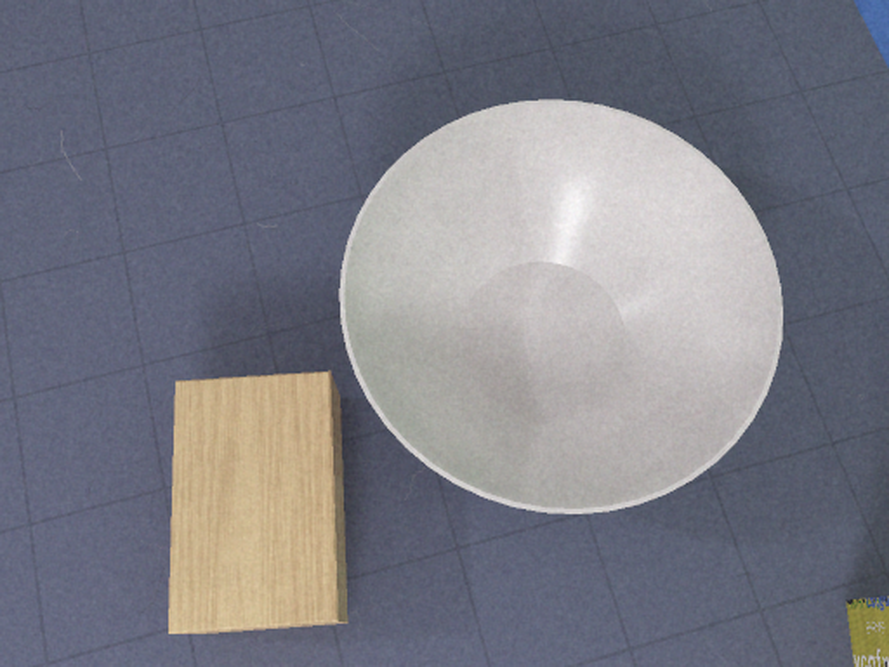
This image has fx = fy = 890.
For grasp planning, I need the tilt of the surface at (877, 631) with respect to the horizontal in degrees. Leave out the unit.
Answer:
90
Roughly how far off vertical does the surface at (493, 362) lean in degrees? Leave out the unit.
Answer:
90
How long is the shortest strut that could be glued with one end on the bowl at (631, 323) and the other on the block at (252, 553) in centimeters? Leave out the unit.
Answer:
1.2
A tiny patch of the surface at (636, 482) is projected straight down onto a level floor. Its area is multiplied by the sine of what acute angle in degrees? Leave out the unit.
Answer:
31
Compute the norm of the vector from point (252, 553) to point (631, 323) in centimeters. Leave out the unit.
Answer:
15.9
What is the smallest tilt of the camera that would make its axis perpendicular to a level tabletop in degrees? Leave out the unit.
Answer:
19
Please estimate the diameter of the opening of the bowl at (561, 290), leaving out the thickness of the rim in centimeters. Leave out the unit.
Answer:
14.0
